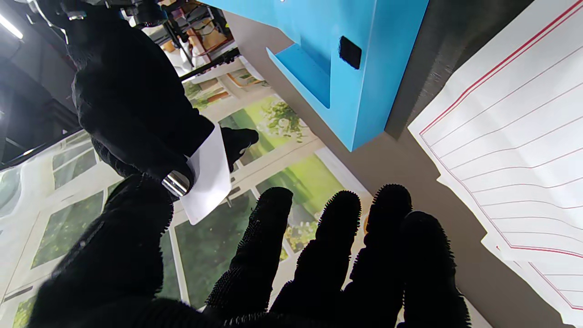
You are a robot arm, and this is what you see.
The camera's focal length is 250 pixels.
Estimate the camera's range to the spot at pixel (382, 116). 298 millimetres.
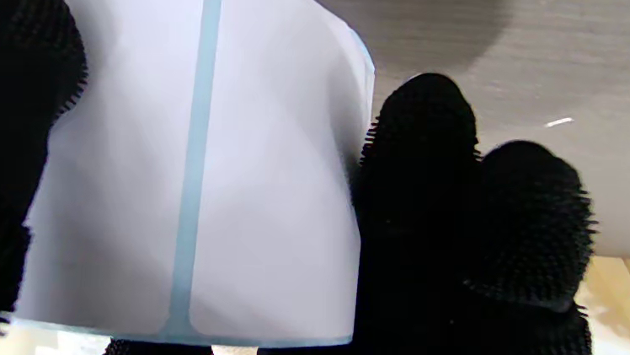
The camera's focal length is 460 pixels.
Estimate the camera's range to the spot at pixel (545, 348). 83 millimetres.
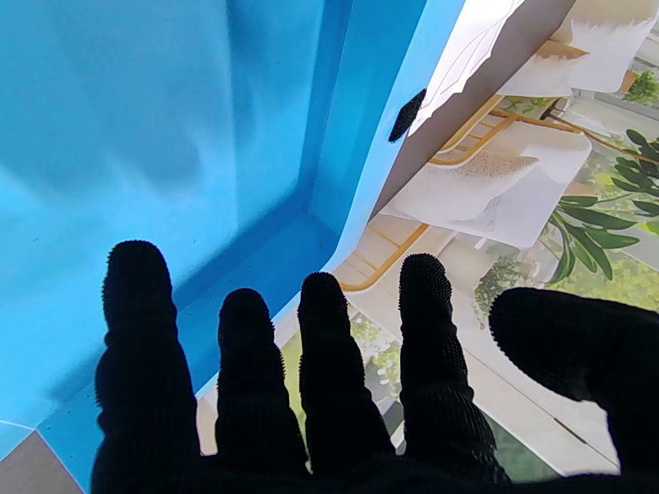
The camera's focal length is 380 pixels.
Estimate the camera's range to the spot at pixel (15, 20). 87 millimetres.
